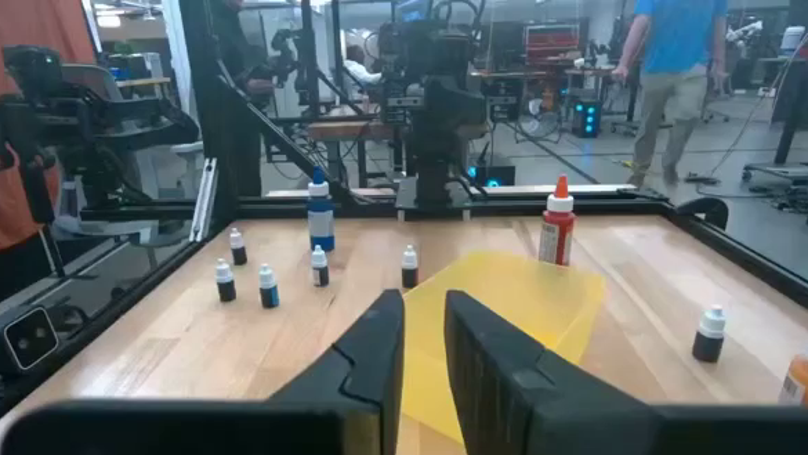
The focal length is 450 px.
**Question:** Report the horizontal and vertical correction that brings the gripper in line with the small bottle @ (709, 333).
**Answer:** Jog 25.8 cm to the right and 13.6 cm down.

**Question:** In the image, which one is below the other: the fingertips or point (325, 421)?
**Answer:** Point (325, 421) appears below the fingertips in the image.

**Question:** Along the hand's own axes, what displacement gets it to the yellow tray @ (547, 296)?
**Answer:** In gripper coordinates, the offset from the fingertips to the yellow tray @ (547, 296) is 14.0 cm to the right, 12.5 cm down and 26.7 cm forward.

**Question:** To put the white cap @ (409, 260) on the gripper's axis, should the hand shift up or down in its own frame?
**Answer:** In the gripper frame, pointing straight at the white cap @ (409, 260) requires the gripper to move down.

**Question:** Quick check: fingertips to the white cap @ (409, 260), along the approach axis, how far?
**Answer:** 37.7 cm in the pointing direction.

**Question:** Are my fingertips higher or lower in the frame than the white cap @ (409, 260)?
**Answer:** The fingertips are lower in the frame.

